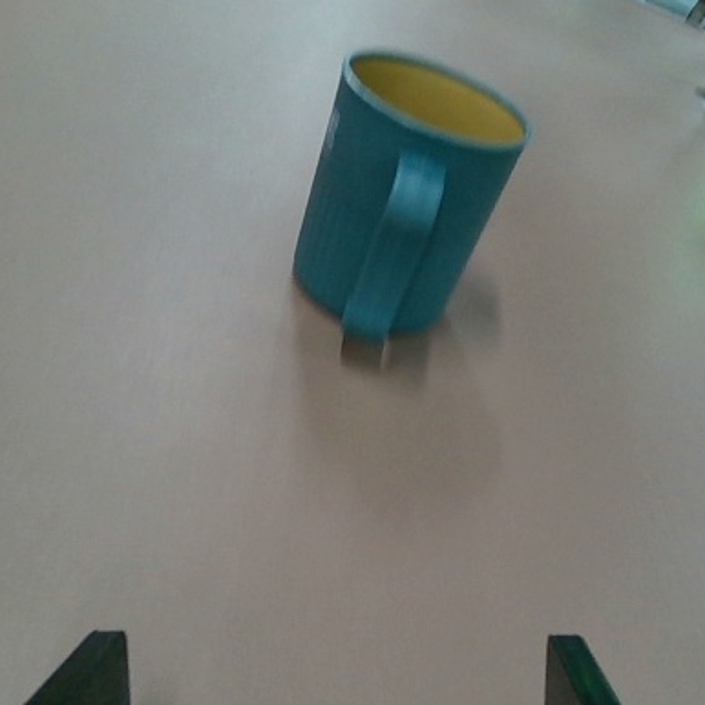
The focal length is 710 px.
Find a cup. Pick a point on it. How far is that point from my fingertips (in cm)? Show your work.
Where the fingertips would meet: at (339, 648), depth ≈ 16.4 cm
Cup: at (420, 148), depth ≈ 25.3 cm
Ahead = object depth - fingertip depth = 25.3 - 16.4 = 8.9 cm
Right of the fingertips ≈ 2.4 cm
Down from the fingertips ≈ -14.5 cm
Total distance = sqrt(ahead^2 + right^2 + down^2) = sqrt(8.9^2 + 2.4^2 + (-14.5)^2) = 17.2 cm
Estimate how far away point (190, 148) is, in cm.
38.1
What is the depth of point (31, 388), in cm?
23.0
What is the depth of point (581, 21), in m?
1.03
